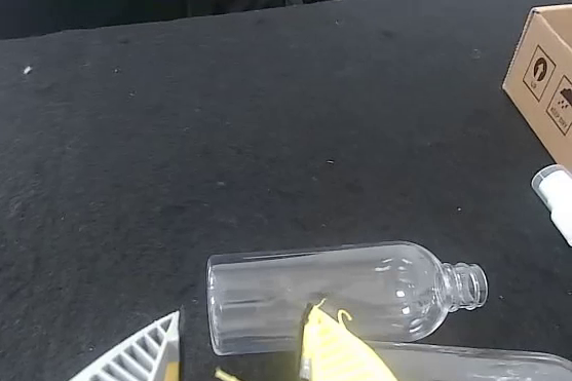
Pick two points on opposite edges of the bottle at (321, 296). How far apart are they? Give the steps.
True span ≈ 12.9 cm
Edges: (208, 305), (486, 285)
Apparent span = √((486 − 208)² + (305 − 285)²) = 279 px
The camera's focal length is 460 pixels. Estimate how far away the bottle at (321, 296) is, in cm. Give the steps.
Depth = focal length × true span / apparent span = 460 × 12.9 / 279 = 21.3 cm
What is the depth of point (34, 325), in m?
0.23
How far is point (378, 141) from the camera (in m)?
0.29
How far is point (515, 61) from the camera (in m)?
0.30
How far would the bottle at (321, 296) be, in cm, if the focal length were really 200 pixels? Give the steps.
Depth = focal length × true span / apparent span = 200 × 12.9 / 279 = 9.2 cm
